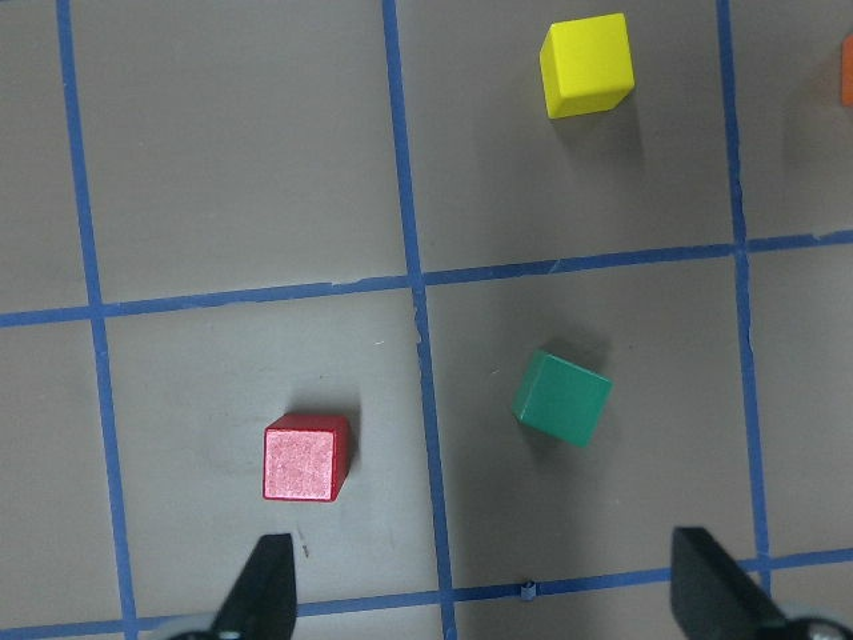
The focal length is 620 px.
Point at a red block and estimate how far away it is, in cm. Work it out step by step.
Pixel: (307, 447)
Edge pixels: (264, 457), (347, 457)
Apparent size = 347 - 264 = 83 px
True size ≈ 5.7 cm
Depth = focal length · true size / apparent size = 620 · 5.7 / 83 = 42.6 cm
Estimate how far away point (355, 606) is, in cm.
46.3
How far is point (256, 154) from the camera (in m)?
0.45
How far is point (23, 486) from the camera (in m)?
0.46
